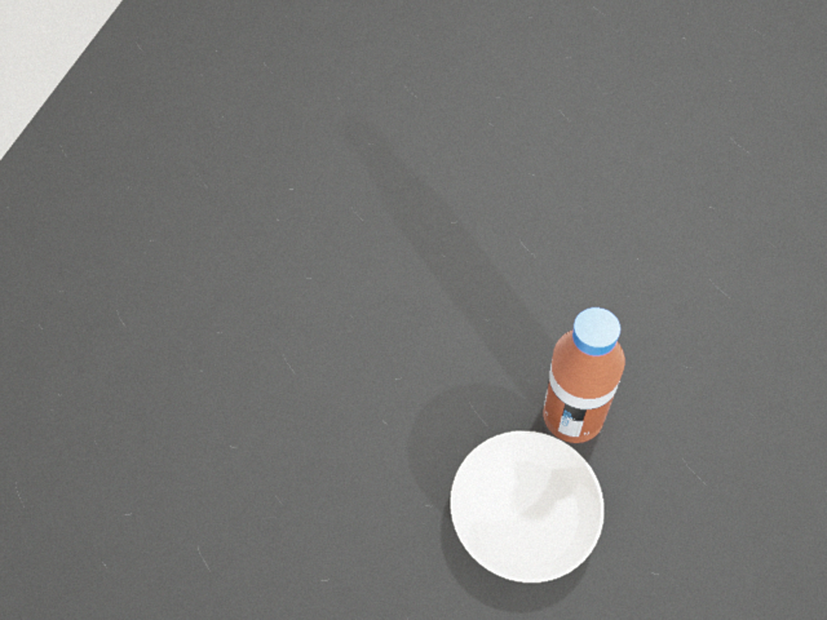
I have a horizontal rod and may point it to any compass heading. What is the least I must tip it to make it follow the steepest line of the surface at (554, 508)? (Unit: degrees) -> 0
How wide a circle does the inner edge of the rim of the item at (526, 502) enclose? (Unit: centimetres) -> 11.2
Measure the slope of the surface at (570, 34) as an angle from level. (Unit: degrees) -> 0
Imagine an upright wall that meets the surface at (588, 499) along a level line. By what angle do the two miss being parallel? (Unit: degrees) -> 31
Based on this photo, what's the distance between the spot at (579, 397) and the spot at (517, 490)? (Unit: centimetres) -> 10.9
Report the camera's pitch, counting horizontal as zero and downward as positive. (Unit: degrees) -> 59
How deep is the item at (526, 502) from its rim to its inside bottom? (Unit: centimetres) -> 2.6
